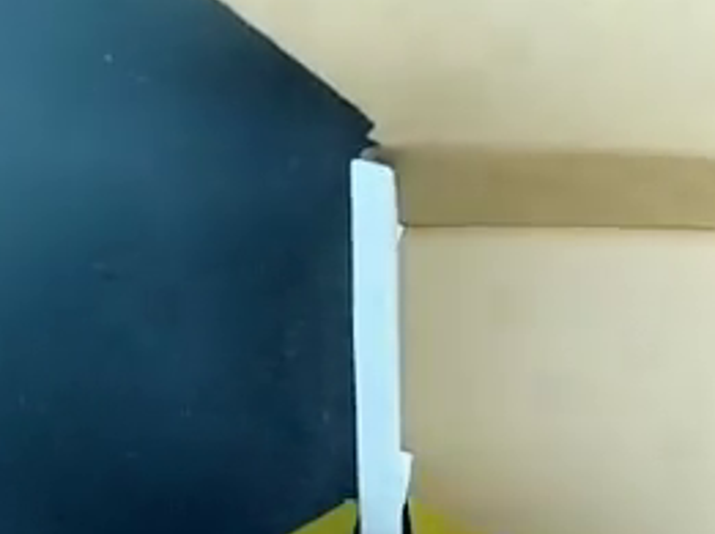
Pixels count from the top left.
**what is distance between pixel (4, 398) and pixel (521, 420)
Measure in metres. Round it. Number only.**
0.13

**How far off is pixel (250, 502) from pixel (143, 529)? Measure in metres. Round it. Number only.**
0.03

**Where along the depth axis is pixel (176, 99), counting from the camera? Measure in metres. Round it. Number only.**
0.14

